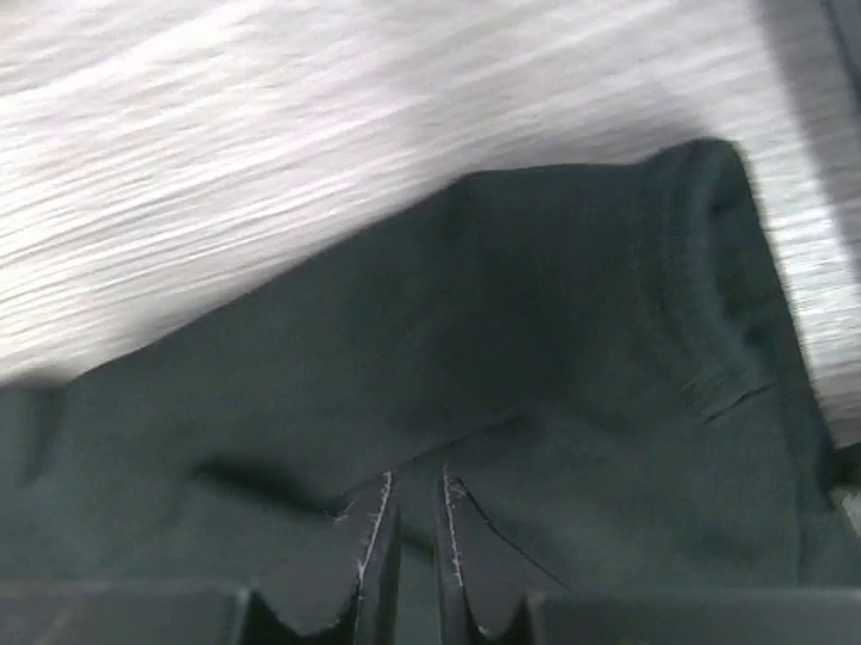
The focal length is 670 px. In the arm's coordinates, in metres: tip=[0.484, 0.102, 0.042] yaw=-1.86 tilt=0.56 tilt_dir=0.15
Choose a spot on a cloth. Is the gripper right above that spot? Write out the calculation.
Cloth: at (558, 336)
Where the gripper would land: (440, 446)
Gap right in the picture ≈ 0.028 m
Gap up in the picture ≈ 0.032 m
Picture right, in the arm's axes = (cos(yaw), sin(yaw)) = (cos(-1.86), sin(-1.86)) = (-0.285, -0.958)
Picture up, in the arm's axes = (-sin(yaw), cos(yaw)) = (0.958, -0.285)
Move = gap right × picture right + gap up × picture up = 0.028 × (-0.285, -0.958) + 0.032 × (0.958, -0.285) = (0.023, -0.036) m
Target = tip + move = (0.484, 0.102) + (0.023, -0.036) = (0.507, 0.066) m
Distance to move = √(0.023² + (-0.036)²) = 0.043 m
Lined up (within 0.02 m)? 0.043 ≥ 0.02, so no
